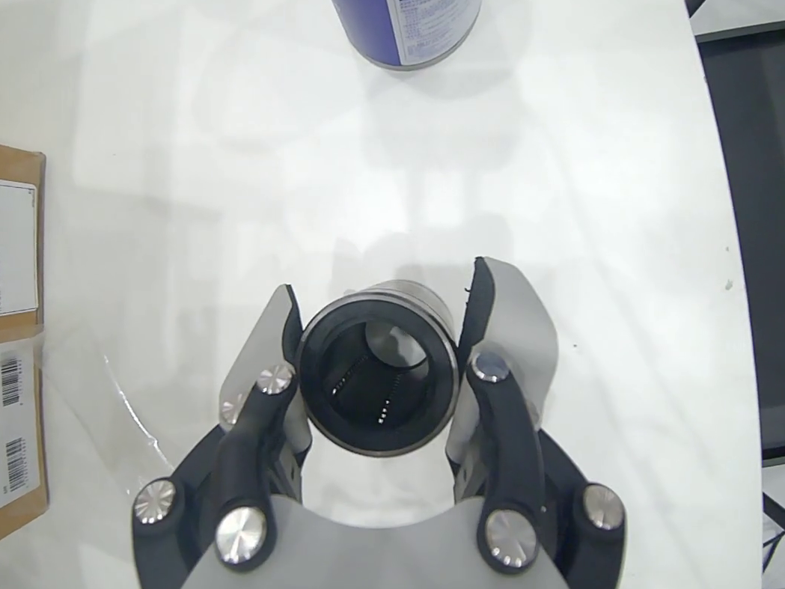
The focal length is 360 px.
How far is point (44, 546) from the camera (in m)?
0.226
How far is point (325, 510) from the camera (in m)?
0.188
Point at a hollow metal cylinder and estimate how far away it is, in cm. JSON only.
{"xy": [375, 432], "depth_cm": 10.5}
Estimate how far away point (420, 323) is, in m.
0.103
